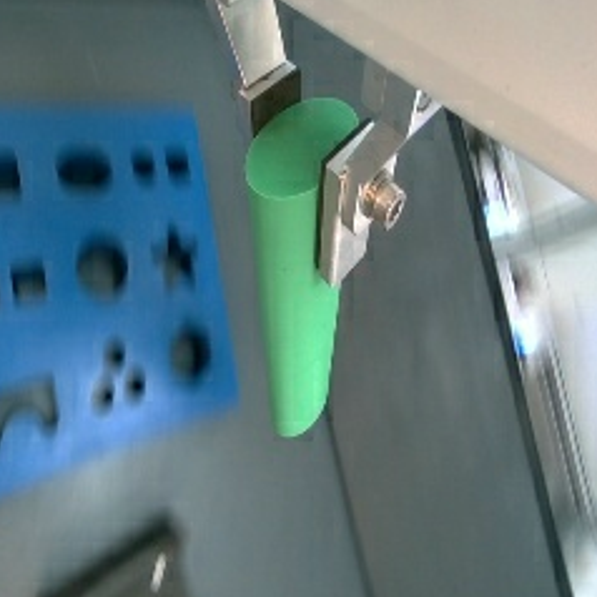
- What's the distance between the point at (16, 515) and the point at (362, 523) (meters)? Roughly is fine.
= 0.37
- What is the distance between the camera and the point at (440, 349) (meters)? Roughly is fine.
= 0.45
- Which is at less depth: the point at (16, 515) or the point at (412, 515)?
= point at (16, 515)
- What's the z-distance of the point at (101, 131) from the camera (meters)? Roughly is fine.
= 0.35
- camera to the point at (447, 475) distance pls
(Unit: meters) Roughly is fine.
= 0.46
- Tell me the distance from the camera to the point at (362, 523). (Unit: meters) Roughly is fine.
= 0.49
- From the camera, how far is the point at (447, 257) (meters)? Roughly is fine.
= 0.44
